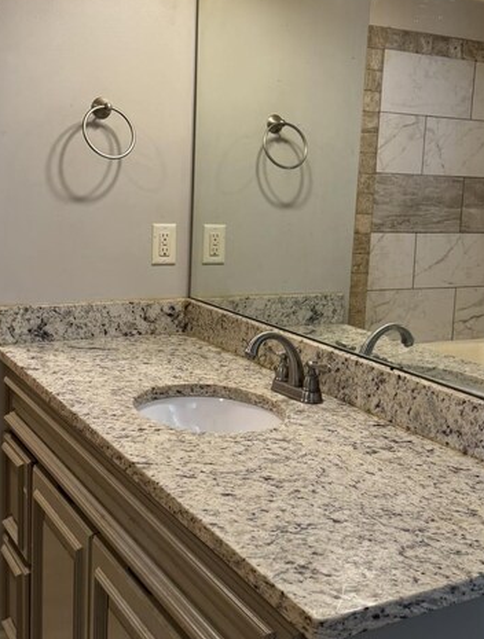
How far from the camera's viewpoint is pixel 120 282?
7.43ft

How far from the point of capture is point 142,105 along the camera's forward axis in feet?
7.23

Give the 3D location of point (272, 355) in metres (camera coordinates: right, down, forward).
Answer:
(0.08, 0.09, 2.00)

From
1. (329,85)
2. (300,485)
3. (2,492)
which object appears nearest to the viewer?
(300,485)

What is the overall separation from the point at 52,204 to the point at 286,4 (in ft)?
2.57

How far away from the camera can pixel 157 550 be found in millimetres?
1316

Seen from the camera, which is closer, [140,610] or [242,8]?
[140,610]

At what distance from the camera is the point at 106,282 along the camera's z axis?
225 centimetres

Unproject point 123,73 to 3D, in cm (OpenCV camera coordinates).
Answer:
(-32, -66, 216)

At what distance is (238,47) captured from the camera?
84.5 inches

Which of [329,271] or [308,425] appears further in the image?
[329,271]

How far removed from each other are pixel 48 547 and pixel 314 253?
88cm

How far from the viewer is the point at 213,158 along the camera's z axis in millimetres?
2245

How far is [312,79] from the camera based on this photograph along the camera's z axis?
6.34ft

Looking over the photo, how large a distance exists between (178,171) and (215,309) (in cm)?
41

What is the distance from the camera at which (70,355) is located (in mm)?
2027

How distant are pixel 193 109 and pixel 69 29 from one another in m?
0.40

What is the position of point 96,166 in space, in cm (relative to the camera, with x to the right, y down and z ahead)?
(-38, -41, 217)

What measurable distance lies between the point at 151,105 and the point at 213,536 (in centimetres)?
145

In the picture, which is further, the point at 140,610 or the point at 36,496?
the point at 36,496

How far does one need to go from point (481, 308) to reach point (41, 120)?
1236 millimetres

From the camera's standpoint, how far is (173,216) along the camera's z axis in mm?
2311

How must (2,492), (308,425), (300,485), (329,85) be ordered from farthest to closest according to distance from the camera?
(2,492) > (329,85) > (308,425) > (300,485)
